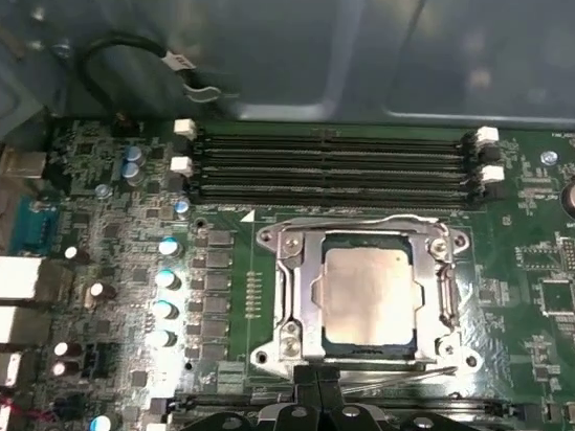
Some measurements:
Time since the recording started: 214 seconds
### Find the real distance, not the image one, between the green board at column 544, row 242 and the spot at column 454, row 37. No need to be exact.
11 centimetres

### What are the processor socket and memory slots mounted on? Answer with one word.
Motherboard

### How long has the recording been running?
The recording has been running for 214 seconds.

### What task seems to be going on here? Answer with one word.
Assembly

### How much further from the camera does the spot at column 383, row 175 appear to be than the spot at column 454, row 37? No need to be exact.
5 centimetres

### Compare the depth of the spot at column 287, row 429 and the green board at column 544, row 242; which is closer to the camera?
the spot at column 287, row 429

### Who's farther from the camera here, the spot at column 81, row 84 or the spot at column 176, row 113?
the spot at column 176, row 113

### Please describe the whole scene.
A computer motherboard is seen from above, with a processor held in a metal socket frame near the middle. Long dark memory slots with white end clips run above and below the socket, and small components and ports fill the left side. A plain metal panel and a black cable are at the top, and part of a dark gripper shows at the bottom edge.

